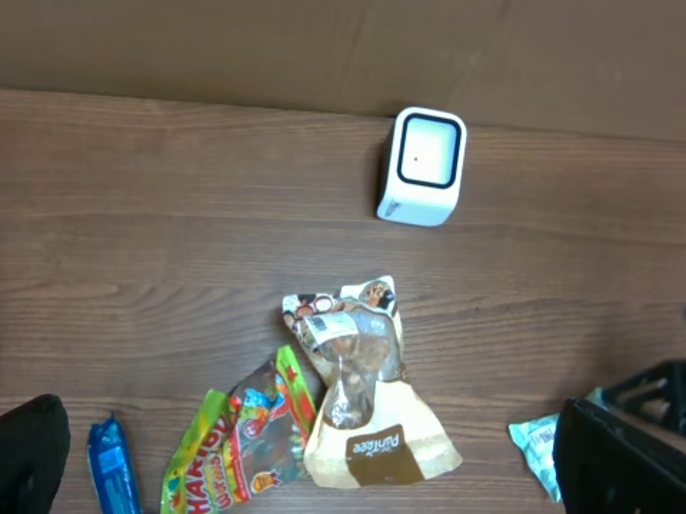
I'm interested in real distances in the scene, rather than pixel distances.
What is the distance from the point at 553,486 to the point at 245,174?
544 mm

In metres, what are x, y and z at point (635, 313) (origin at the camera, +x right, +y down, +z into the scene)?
(0.385, 0.075, 0.640)

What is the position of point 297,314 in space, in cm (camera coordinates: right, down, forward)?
(-4.8, 6.0, 48.1)

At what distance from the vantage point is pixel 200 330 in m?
0.51

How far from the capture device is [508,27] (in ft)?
1.74

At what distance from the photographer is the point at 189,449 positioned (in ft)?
1.48

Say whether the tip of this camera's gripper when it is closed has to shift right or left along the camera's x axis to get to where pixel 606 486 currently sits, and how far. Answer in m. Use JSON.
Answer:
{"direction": "right", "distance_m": 0.048}

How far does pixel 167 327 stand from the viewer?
0.50 meters

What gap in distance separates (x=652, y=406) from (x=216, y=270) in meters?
0.50

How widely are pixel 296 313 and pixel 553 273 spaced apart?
1.185 feet

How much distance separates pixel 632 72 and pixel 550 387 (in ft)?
1.33

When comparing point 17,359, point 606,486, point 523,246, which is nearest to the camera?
point 606,486

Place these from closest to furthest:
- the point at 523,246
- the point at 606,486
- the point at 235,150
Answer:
the point at 606,486 → the point at 235,150 → the point at 523,246

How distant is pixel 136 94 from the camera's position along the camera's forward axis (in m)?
0.58

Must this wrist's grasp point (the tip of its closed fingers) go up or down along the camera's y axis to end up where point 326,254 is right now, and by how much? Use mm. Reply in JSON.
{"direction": "up", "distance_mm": 37}

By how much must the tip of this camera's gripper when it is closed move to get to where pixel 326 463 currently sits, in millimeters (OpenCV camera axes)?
(-9, 170, 363)

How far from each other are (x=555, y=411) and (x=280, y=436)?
33.4 cm

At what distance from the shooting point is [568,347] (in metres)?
0.60

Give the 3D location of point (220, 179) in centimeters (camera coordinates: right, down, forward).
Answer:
(-15.5, -9.8, 57.5)

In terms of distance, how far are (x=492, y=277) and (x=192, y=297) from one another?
0.38m

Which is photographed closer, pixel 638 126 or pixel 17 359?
pixel 17 359

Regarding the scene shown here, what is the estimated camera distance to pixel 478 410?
55.0 centimetres

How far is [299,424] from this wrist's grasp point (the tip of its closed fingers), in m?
0.39

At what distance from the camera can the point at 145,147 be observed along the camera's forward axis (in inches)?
22.29

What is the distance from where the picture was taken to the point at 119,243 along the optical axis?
0.52m

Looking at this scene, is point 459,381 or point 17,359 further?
point 459,381

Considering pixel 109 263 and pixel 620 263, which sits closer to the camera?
pixel 109 263
